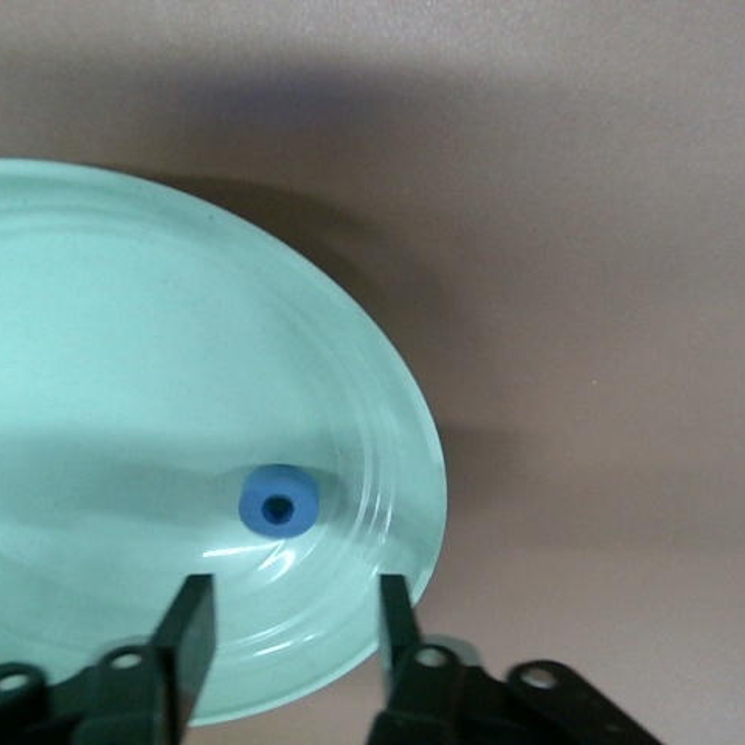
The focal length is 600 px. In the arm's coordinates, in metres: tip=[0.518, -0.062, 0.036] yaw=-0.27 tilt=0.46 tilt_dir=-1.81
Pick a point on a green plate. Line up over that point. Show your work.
Green plate: at (73, 349)
Spot straight below the gripper: (296, 527)
Gap right in the image ≈ -0.059 m
Gap up in the image ≈ 0.062 m
Image right, in the arm's axes = (cos(yaw), sin(yaw)) = (cos(-0.27), sin(-0.27)) = (0.964, -0.267)
Image up, in the arm's axes = (-sin(yaw), cos(yaw)) = (0.267, 0.964)
Move = gap right · image right + gap up · image up = -0.059 · (0.964, -0.267) + 0.062 · (0.267, 0.964) = (-0.040, 0.076) m
New position = tip + move = (0.518, -0.062) + (-0.040, 0.076) = (0.478, 0.014) m
Length of the move = √((-0.040)² + 0.076²) = 0.086 m
Already lined up (within 0.02 m)? 0.086 ≥ 0.02, so no
